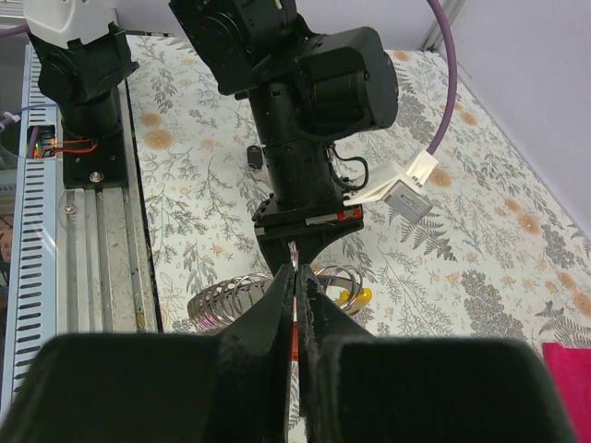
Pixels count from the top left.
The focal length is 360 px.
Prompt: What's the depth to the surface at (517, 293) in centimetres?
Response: 51.7 cm

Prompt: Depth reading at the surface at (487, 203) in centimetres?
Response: 60.9 cm

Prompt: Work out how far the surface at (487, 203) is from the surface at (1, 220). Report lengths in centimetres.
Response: 68.4 cm

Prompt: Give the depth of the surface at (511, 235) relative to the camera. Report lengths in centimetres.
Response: 58.1 cm

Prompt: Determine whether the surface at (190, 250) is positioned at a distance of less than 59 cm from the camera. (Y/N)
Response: Y

